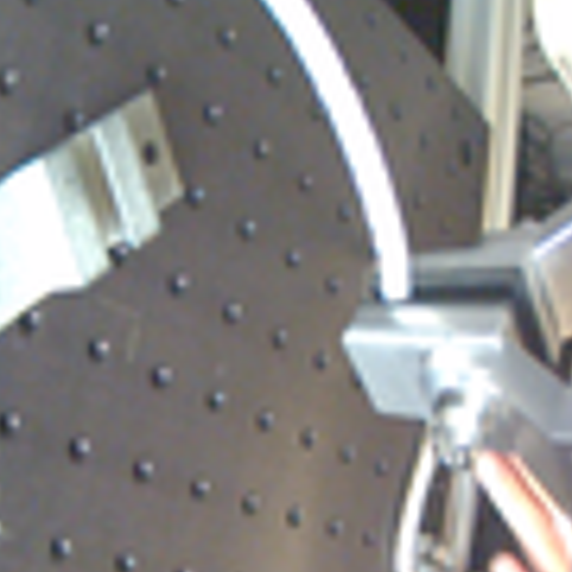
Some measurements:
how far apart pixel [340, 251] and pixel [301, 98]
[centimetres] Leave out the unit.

5.2

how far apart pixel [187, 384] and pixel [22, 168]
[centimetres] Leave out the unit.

8.1

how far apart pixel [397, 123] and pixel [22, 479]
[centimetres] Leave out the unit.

21.1

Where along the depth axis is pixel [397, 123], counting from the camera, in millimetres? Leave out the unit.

316

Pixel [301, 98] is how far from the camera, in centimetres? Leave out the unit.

27.3

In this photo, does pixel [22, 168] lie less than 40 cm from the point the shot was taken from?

Yep.

